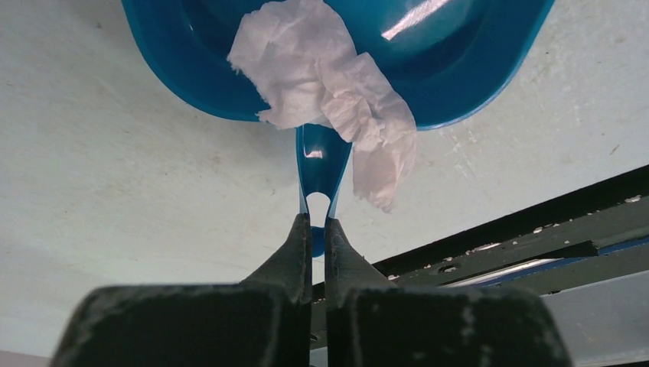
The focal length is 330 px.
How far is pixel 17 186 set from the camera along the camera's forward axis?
0.174 m

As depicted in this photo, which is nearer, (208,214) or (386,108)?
(386,108)

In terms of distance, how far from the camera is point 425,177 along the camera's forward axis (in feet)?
0.587

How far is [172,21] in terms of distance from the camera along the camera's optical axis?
4.11 inches

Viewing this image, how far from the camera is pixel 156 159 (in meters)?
0.162

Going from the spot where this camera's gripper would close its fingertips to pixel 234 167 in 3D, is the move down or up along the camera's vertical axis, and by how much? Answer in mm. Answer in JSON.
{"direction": "up", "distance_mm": 27}

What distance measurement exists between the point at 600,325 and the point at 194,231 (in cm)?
45.8

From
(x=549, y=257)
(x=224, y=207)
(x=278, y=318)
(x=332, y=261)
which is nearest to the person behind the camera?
(x=278, y=318)

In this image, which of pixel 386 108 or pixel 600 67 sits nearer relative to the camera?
pixel 386 108

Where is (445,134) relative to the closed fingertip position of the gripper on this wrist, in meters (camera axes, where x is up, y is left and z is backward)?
(0.042, -0.058, -0.006)

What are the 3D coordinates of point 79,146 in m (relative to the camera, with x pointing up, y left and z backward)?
(0.018, 0.116, -0.154)

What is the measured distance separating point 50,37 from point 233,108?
0.073 meters

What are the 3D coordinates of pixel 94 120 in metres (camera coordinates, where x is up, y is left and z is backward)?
(0.028, 0.102, -0.143)

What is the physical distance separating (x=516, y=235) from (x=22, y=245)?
1.099ft

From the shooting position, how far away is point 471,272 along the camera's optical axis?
0.880 feet

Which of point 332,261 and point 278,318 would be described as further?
point 332,261

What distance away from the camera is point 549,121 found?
0.498ft

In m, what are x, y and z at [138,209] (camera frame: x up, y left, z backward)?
(-0.014, 0.110, -0.192)

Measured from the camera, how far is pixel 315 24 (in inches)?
3.94

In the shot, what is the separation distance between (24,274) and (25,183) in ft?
0.412

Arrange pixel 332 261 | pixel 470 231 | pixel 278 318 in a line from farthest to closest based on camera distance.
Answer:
1. pixel 470 231
2. pixel 332 261
3. pixel 278 318

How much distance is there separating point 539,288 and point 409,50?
27.1cm

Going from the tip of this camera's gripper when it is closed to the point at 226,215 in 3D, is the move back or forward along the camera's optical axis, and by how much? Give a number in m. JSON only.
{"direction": "forward", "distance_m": 0.051}

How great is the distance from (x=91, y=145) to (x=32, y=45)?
4.9 centimetres

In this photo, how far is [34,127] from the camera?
5.69 inches

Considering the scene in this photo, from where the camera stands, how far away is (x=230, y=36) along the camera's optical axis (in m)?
0.111

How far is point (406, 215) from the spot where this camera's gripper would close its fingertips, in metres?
0.077
